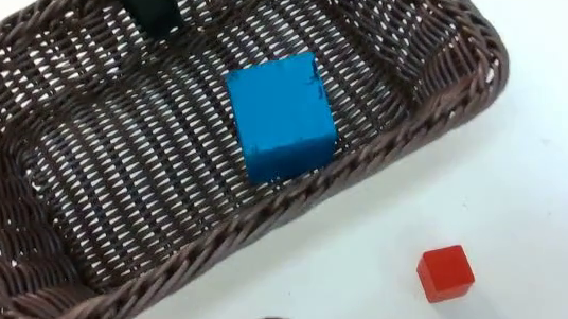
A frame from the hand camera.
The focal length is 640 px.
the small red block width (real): 3.7 cm.
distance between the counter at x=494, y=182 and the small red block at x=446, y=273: 10.7 cm.
